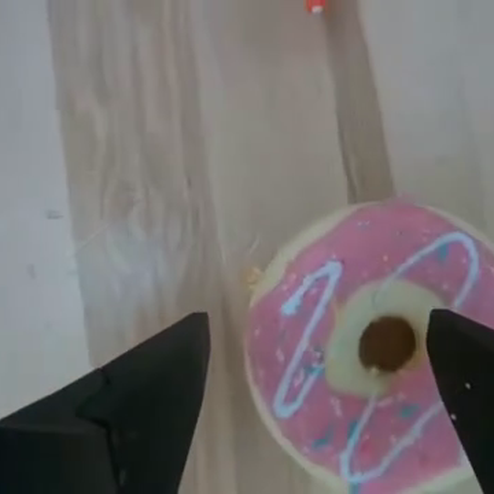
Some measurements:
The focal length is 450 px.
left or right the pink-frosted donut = right
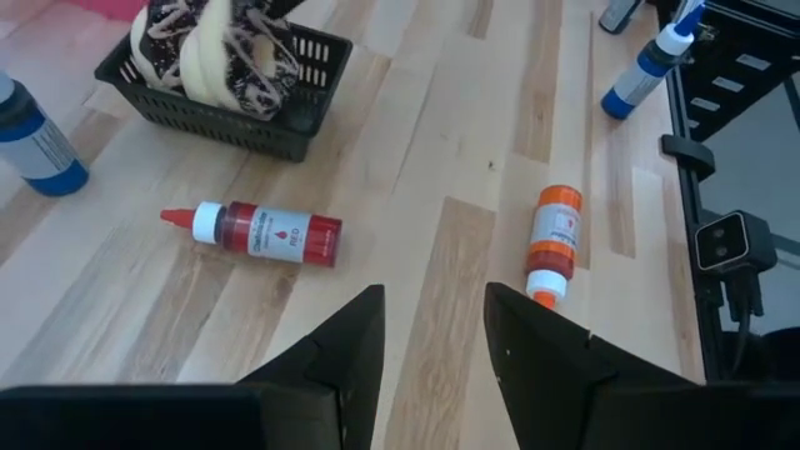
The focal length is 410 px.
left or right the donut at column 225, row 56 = left
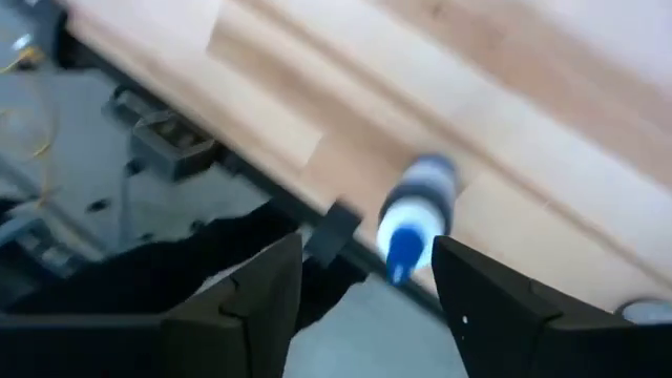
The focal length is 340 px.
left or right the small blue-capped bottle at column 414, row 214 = right
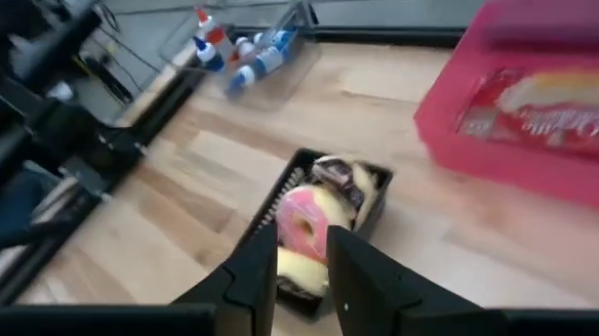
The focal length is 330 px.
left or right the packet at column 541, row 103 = right
